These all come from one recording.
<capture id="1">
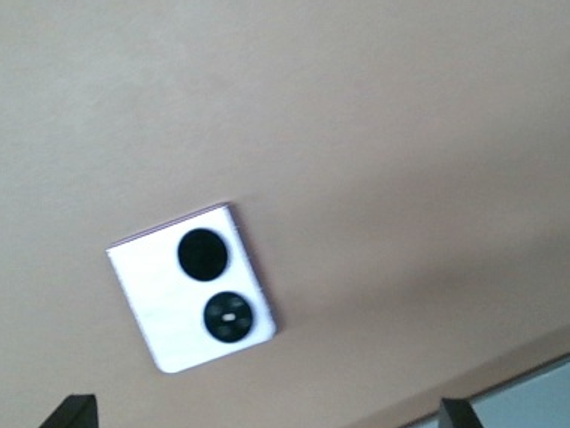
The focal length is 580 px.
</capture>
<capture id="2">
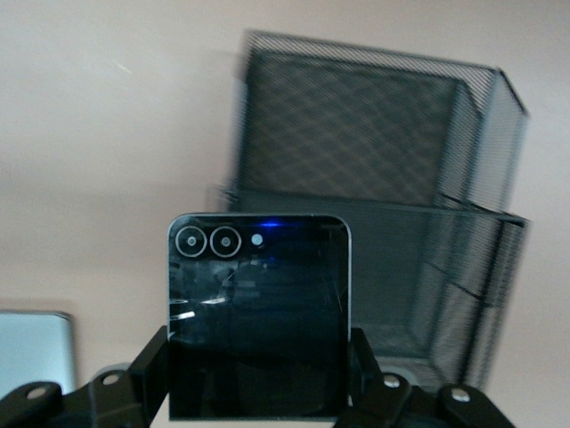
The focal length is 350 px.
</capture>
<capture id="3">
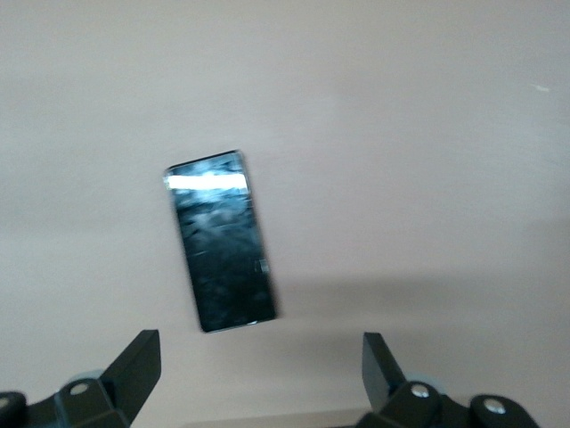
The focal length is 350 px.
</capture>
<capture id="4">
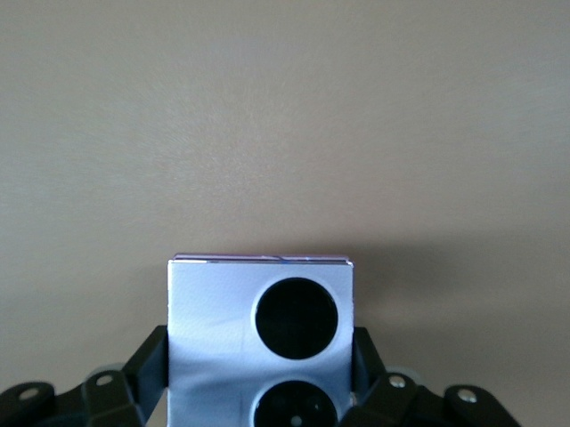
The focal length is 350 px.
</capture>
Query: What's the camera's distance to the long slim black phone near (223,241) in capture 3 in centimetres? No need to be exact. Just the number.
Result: 32
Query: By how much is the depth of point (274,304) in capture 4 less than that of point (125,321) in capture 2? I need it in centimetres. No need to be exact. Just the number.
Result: 30
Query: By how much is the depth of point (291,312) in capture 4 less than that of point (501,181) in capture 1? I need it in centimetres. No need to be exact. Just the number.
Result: 20
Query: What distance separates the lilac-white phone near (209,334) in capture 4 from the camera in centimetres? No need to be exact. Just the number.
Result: 14
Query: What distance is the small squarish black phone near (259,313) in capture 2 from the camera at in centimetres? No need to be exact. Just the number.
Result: 14
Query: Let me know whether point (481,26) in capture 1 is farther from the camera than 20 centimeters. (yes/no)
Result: Yes.
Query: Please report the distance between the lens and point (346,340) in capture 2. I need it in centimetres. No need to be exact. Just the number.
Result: 14
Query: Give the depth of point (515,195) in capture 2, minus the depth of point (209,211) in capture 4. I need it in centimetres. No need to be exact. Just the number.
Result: 25
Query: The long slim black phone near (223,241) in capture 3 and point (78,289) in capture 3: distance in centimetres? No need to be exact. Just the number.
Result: 15
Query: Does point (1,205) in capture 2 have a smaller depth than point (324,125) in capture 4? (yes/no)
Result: No.
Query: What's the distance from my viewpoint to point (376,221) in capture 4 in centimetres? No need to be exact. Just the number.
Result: 18
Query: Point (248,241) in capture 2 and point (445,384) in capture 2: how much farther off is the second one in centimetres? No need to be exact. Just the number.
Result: 23
